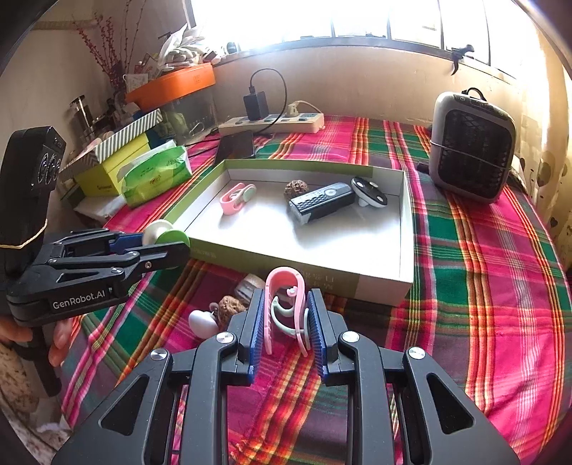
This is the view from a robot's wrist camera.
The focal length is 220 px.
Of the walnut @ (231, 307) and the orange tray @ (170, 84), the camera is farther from the orange tray.
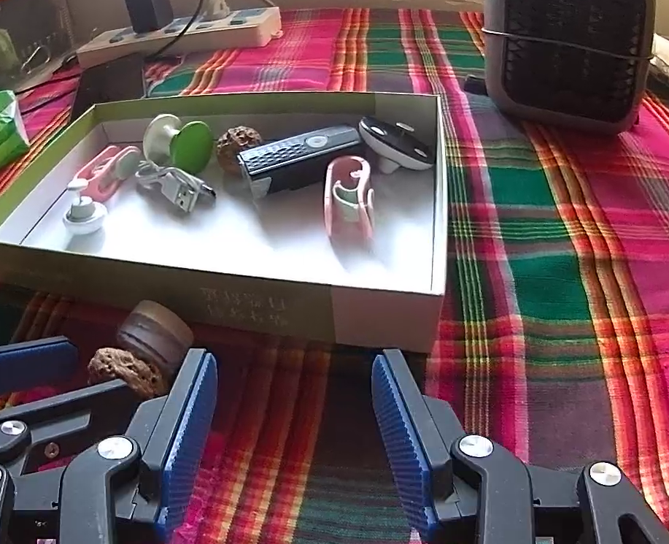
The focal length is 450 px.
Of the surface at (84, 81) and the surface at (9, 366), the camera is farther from the surface at (84, 81).
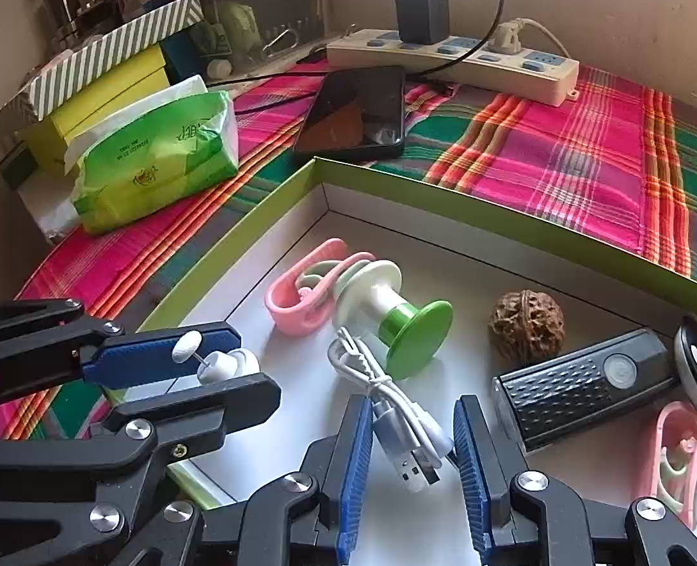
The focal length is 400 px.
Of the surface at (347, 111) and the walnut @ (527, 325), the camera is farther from the surface at (347, 111).
